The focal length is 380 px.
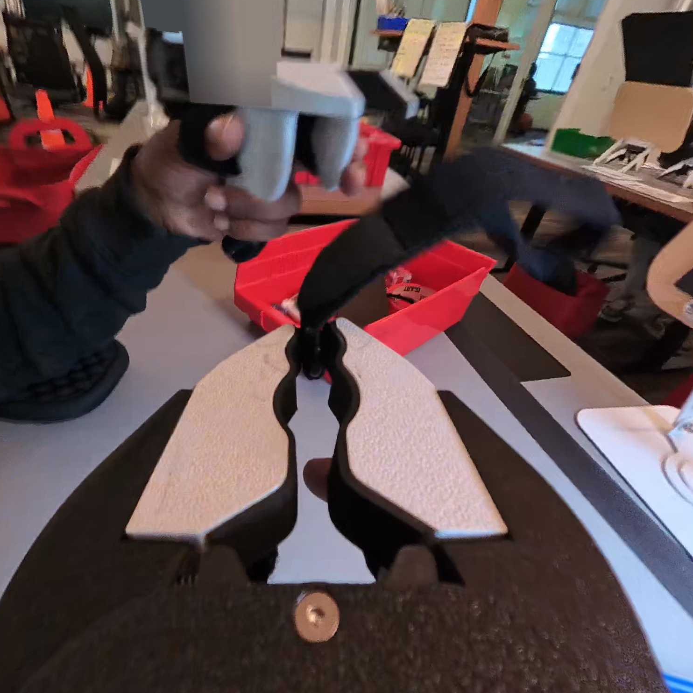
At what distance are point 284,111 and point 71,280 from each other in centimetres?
22.0

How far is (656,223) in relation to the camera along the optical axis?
155.5cm

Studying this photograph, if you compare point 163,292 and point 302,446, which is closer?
point 302,446

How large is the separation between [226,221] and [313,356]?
5.77 inches

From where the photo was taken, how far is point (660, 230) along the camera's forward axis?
1.541 m

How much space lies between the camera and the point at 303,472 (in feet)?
1.122

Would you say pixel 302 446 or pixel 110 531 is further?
pixel 302 446

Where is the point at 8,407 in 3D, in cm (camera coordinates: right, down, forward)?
(-31.8, 5.7, 32.5)

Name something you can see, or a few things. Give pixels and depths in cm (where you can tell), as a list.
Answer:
- bench (14,510): 27.2 cm
- red bin (441,311)
- black strap (358,263): 11.0 cm

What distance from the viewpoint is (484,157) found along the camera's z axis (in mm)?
95

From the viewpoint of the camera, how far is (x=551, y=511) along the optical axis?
6.9 centimetres

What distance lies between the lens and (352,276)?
0.110 m

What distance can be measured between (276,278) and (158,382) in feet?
0.701

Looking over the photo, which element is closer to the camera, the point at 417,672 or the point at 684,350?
the point at 417,672

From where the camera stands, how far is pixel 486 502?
0.229 feet

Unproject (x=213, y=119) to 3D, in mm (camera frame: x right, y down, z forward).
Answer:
(-64, -107, 174)

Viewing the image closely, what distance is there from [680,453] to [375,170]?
78.3 cm

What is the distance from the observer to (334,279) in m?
0.114
